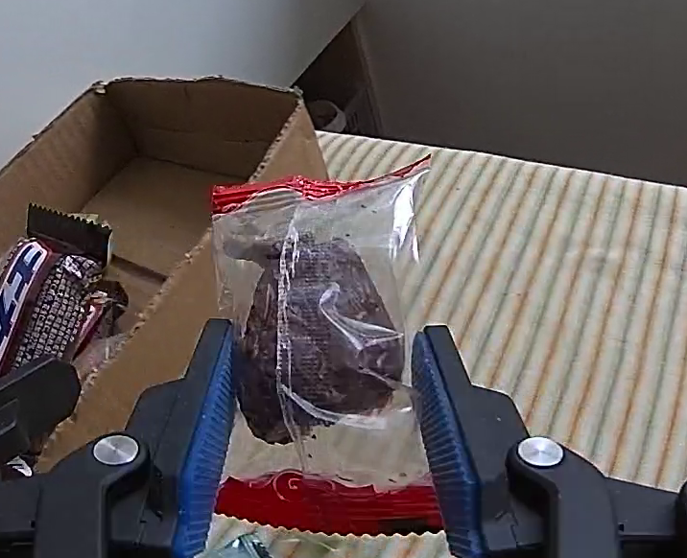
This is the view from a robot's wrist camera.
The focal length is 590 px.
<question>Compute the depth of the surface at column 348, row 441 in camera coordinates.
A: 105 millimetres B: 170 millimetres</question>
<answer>A: 105 millimetres</answer>
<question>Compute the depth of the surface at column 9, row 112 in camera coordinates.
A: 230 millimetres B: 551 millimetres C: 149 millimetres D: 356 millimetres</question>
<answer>D: 356 millimetres</answer>
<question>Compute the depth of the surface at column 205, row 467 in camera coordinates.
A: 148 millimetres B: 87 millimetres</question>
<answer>B: 87 millimetres</answer>
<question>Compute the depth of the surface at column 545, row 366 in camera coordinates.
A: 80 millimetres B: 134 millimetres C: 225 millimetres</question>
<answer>C: 225 millimetres</answer>
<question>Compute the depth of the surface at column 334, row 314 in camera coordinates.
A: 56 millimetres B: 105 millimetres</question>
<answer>B: 105 millimetres</answer>
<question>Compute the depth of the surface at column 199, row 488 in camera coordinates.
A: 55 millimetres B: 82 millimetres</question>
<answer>B: 82 millimetres</answer>
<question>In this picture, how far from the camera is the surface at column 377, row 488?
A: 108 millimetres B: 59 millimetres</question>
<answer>A: 108 millimetres</answer>
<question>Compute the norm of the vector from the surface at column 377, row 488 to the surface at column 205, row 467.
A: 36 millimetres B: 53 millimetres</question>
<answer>A: 36 millimetres</answer>
